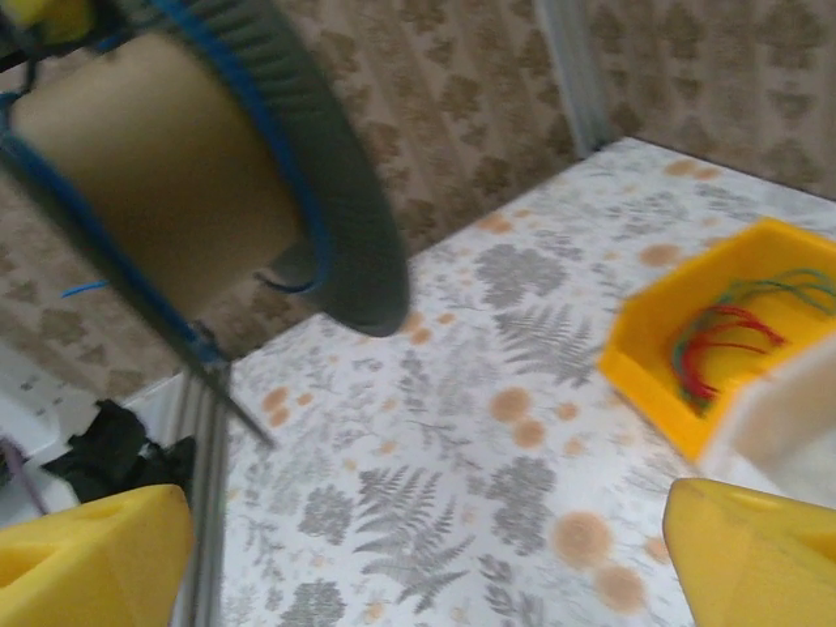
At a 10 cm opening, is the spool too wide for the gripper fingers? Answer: no
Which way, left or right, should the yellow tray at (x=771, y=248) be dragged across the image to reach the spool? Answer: left
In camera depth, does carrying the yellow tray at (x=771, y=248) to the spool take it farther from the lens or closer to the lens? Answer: closer
